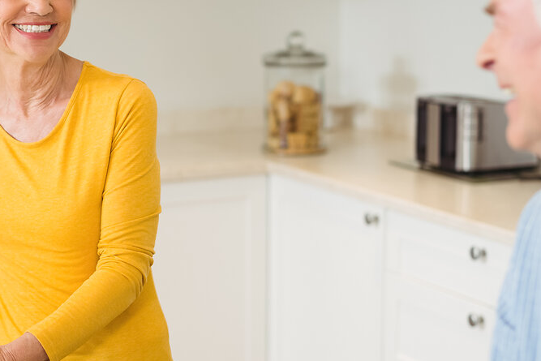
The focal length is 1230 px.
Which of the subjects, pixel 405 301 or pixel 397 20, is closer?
pixel 405 301

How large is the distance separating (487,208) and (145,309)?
122 centimetres

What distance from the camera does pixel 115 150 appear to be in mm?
1779

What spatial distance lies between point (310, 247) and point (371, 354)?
36cm

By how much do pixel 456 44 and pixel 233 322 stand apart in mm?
1057

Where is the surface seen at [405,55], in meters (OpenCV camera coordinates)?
(0.43, -0.39, 3.91)

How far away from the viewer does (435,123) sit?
3.29m

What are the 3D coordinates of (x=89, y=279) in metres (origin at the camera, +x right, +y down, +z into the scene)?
(-0.26, 0.14, 1.74)

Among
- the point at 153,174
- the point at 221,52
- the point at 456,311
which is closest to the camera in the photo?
the point at 153,174

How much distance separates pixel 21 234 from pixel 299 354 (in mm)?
1764

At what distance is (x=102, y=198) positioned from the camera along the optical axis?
179 centimetres

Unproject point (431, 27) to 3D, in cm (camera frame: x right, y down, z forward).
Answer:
(49, -47, 378)

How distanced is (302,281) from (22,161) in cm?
169

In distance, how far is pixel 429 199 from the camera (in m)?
2.95

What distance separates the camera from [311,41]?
4161 millimetres

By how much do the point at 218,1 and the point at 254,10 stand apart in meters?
0.14

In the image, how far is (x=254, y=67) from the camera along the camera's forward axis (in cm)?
409

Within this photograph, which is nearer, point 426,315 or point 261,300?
point 426,315

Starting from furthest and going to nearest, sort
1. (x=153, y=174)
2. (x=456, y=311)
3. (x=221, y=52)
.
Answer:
(x=221, y=52) > (x=456, y=311) > (x=153, y=174)

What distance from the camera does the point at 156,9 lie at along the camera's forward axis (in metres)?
3.89

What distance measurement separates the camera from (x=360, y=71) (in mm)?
4137

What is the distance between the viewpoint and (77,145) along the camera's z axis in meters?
1.79

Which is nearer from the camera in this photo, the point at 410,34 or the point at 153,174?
the point at 153,174
